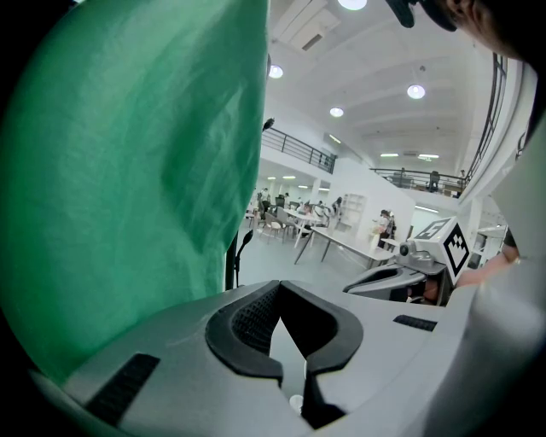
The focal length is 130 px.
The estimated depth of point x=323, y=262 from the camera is 2.53 m.
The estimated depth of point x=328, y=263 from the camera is 2.53 m.
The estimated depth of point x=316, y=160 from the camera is 5.48 m.
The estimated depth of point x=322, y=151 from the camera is 5.49 m.
